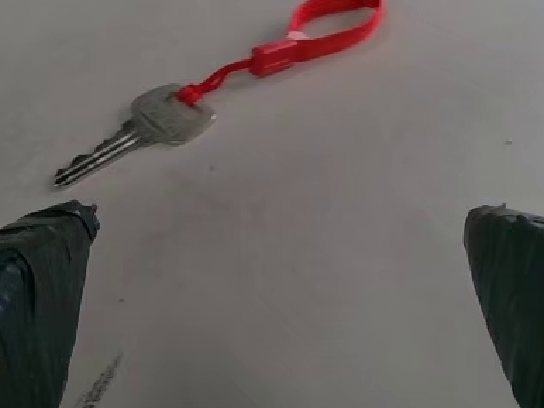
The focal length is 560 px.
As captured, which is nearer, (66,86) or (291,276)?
(291,276)

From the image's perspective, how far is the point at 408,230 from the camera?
0.474 ft

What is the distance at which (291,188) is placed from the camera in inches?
6.07

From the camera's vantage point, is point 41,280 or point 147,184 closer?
point 41,280

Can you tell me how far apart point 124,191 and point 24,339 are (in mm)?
87

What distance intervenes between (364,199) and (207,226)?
4.2 centimetres

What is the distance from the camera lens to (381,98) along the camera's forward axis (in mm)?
181

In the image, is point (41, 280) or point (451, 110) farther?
point (451, 110)

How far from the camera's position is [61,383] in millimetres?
84

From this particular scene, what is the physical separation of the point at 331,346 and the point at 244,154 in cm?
6.4

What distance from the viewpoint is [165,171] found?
0.157 metres

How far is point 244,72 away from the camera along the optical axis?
187mm

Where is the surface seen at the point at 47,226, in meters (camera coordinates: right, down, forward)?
(-0.035, 0.004, 0.084)

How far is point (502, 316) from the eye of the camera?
0.301 feet

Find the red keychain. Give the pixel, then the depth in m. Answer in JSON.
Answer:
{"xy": [275, 55], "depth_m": 0.180}

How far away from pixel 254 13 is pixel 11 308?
171mm

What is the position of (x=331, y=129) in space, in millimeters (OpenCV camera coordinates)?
(18, -23, 170)

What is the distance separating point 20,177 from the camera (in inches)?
6.07
